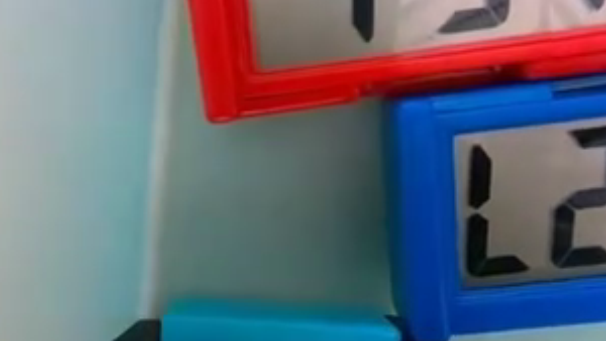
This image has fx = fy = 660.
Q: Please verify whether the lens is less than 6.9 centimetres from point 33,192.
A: no
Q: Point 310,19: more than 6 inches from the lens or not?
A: no
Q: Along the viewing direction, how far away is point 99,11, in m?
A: 0.092 metres.
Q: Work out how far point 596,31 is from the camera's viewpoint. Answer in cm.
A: Roughly 8.6 centimetres from the viewpoint.
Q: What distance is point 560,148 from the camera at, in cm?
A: 8.6 centimetres from the camera.
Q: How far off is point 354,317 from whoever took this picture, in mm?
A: Roughly 91 millimetres from the viewpoint.
